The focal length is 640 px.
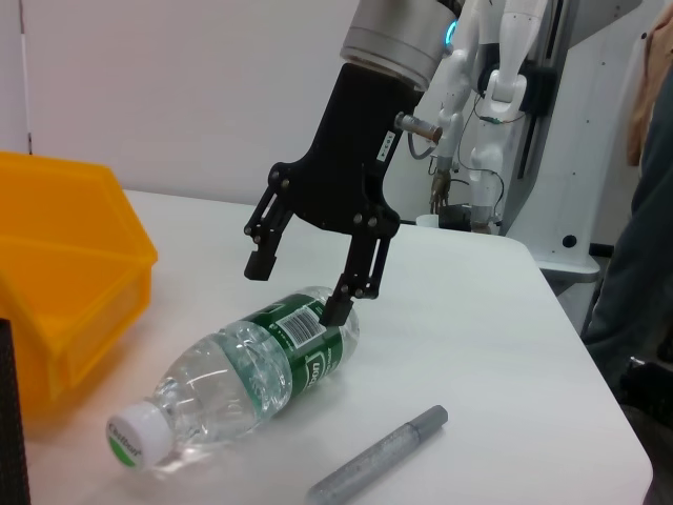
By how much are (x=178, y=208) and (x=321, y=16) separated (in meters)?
0.27

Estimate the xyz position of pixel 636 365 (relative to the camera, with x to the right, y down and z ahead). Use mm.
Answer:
(825, 298, 1737)

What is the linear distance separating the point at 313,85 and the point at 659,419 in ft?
4.81

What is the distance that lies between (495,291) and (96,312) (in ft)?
1.23

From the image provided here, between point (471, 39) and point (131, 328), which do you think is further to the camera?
point (471, 39)

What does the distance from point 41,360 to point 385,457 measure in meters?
0.19

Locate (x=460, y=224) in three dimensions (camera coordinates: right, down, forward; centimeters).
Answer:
(42.5, -9.9, 208.6)

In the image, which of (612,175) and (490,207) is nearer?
(490,207)

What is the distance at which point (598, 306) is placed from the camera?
1693mm

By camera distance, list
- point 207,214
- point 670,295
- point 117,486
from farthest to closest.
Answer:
point 670,295 → point 207,214 → point 117,486

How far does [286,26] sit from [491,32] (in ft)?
4.41

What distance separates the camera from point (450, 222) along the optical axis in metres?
2.14

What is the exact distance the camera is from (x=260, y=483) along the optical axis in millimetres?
345

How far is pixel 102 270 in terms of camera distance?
452 mm

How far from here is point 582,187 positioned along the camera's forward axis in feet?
6.61

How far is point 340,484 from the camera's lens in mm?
333

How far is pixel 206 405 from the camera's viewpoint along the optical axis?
0.34m

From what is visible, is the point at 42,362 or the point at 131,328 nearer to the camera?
the point at 42,362

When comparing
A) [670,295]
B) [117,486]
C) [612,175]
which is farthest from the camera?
[612,175]

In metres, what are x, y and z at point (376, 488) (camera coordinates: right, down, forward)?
(0.026, 0.127, 0.350)

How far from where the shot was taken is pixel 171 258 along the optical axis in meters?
0.60

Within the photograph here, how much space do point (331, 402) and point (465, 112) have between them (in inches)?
78.64

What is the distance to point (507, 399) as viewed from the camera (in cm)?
44.4
